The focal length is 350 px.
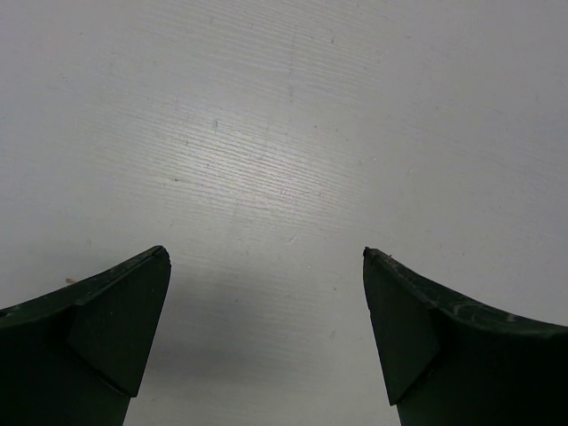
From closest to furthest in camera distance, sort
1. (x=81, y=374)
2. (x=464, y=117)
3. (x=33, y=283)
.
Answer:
(x=81, y=374)
(x=33, y=283)
(x=464, y=117)

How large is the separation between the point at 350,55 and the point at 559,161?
0.23 meters

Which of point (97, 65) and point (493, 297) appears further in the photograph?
point (493, 297)

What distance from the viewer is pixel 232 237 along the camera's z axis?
0.864 feet

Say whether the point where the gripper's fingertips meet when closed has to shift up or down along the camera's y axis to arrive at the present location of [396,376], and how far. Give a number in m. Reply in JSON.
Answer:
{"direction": "down", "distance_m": 0.033}

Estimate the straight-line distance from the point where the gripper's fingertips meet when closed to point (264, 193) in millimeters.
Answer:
125

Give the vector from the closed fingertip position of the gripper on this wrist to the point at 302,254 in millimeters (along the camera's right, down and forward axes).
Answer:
(25, 13, 125)

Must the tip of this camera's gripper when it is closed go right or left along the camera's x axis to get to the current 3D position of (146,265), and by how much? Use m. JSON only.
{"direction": "left", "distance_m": 0.042}

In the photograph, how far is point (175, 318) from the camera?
25.4cm

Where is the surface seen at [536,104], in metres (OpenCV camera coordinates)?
(0.245, -0.106, 0.325)

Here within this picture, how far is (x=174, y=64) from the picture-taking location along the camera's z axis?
0.840 feet

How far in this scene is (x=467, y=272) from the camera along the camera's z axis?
30.7 cm

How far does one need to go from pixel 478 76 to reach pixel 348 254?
20.3cm

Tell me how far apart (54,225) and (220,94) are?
5.91 inches

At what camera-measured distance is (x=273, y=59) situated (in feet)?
0.89

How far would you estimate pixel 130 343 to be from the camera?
11.1cm

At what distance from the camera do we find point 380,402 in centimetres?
28.7

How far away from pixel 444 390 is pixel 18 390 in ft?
0.29

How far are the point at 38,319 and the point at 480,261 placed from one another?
0.33 metres

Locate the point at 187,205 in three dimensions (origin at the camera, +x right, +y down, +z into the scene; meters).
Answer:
(-0.066, -0.008, 0.257)

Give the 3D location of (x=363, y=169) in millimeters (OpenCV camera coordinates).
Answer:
(71, -39, 287)

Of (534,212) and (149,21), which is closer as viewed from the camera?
(149,21)

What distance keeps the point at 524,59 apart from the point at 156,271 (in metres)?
0.38

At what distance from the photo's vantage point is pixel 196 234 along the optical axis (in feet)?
0.85

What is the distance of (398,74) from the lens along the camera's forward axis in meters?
0.29

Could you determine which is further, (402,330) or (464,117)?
(464,117)

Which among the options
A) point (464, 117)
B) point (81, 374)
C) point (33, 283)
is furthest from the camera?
point (464, 117)
